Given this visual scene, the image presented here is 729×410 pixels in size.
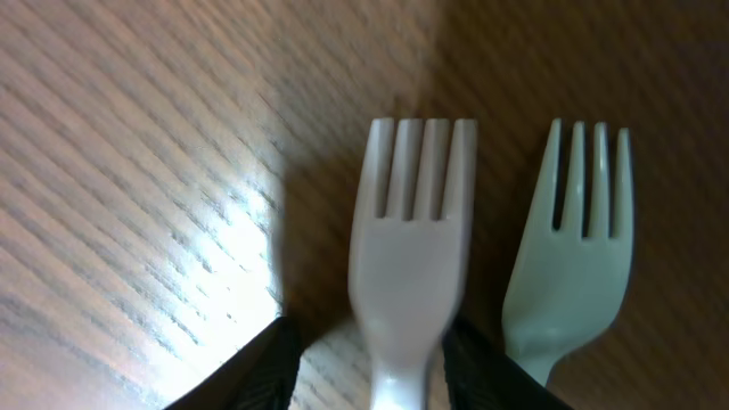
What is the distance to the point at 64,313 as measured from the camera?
95mm

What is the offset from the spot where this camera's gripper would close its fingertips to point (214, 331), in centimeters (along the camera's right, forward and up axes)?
(-3.9, 0.0, 0.1)

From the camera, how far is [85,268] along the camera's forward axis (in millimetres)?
91

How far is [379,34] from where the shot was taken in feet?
0.25

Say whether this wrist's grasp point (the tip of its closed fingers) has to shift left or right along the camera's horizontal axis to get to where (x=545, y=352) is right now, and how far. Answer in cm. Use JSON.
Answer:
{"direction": "right", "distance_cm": 4.2}

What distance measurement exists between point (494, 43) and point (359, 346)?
79 millimetres

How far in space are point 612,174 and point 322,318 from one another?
0.08 m

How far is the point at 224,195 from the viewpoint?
0.09 metres

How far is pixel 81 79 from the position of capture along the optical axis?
0.08m

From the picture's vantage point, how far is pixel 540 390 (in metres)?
0.06

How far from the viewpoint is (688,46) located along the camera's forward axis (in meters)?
0.08

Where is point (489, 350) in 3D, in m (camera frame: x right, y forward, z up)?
(0.024, 0.073, -0.028)

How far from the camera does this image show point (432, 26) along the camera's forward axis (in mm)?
76

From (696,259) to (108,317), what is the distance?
0.486ft

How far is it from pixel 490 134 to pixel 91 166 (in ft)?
0.30

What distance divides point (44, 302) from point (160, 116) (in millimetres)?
59

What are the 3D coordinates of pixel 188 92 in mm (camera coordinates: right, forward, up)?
(-39, 80, 25)

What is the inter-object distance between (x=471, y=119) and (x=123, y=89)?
76mm

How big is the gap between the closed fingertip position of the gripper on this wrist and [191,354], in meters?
0.05

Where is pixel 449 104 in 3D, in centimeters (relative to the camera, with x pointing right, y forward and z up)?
(1.8, 8.0, 2.2)

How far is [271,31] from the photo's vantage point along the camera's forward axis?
77mm
